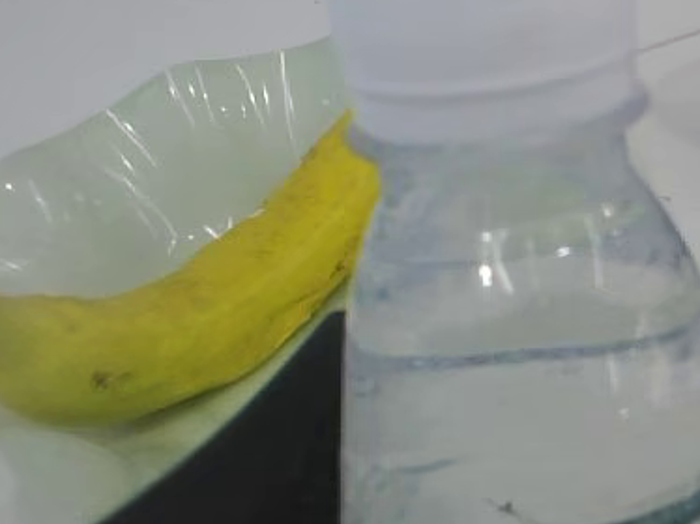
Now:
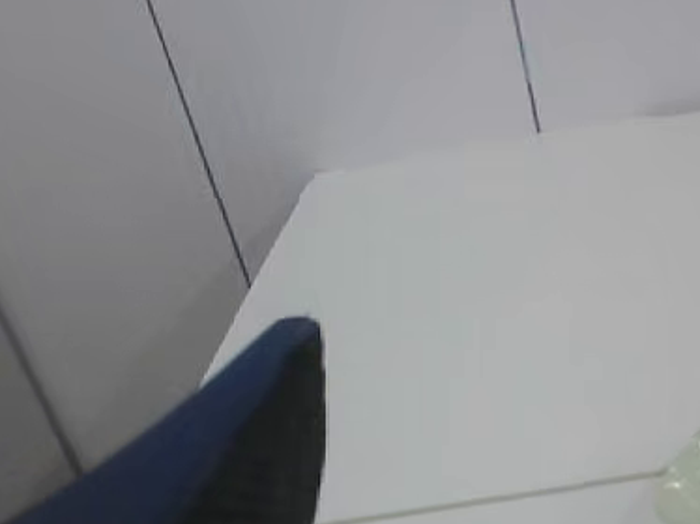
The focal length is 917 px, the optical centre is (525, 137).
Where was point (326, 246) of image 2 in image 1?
out of view
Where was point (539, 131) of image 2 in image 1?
out of view
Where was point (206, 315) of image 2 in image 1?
out of view
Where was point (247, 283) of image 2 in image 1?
out of view
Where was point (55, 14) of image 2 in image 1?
out of view
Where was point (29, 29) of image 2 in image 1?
out of view
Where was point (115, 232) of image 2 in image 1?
out of view
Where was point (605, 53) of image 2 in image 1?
out of view
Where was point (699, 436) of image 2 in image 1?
[8, 165]
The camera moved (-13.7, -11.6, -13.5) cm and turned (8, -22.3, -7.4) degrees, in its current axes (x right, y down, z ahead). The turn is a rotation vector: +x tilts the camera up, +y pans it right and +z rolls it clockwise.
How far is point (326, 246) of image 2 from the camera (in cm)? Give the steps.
Match in image 1: out of view, so can't triangulate
Depth ≈ 92.7 cm
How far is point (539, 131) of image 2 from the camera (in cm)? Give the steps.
Match in image 1: out of view, so can't triangulate
Depth ≈ 110.9 cm
